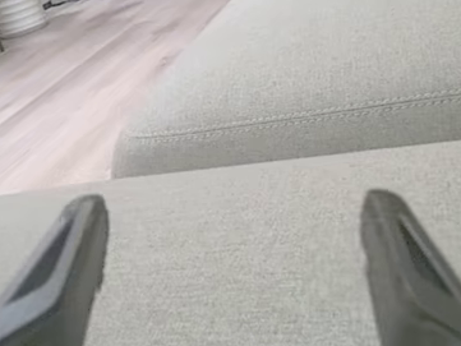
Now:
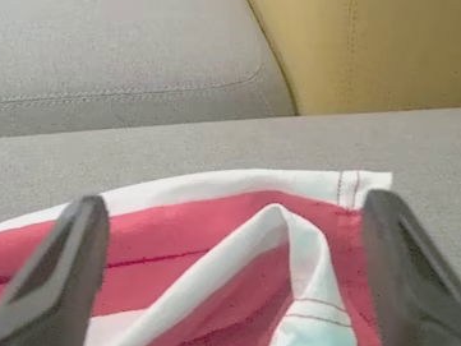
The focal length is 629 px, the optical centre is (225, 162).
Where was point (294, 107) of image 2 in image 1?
out of view
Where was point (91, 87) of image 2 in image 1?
out of view
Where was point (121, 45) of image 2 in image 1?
out of view
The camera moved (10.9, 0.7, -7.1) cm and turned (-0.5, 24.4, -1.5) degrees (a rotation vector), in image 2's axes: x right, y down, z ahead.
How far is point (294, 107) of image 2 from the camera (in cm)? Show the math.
Match in image 1: out of view, so can't triangulate
Depth ≈ 68.1 cm
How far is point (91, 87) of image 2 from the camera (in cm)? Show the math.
Match in image 1: out of view, so can't triangulate
Depth ≈ 61.7 cm
